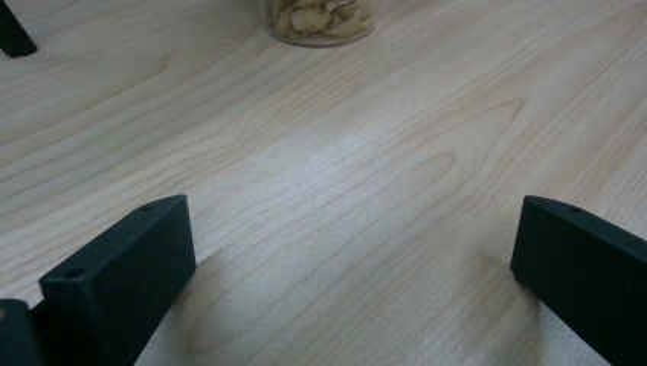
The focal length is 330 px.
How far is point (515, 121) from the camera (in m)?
0.180
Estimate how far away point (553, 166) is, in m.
0.161
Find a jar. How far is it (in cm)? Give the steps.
Pixel: (309, 23)
Edge pixels: (263, 23), (374, 23)
Span in the image = 374 - 263 = 111 px
True span ≈ 7.6 cm
Distance from the camera = focal length * true span / span in the image = 330 * 7.6 / 111 = 22.6 cm
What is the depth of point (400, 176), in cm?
15.7
